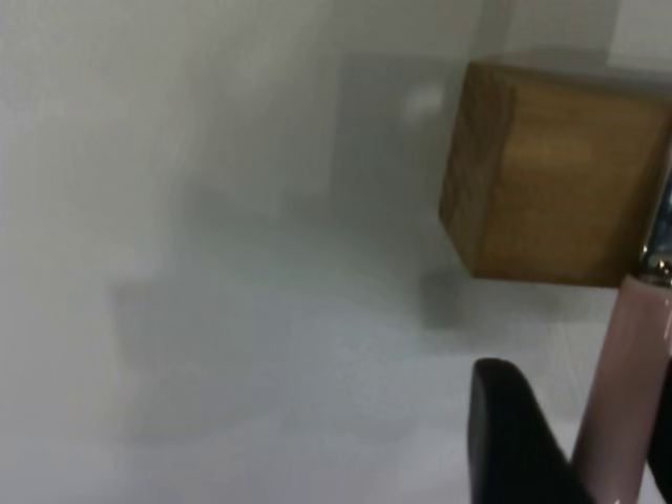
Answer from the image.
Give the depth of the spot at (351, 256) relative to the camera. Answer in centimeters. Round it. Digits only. 16
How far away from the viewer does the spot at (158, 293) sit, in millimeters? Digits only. 160
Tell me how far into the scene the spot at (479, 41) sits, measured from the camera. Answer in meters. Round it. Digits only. 0.13
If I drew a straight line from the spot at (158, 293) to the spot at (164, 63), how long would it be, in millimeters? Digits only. 56
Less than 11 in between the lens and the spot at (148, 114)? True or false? True
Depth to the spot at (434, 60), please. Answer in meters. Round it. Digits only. 0.14
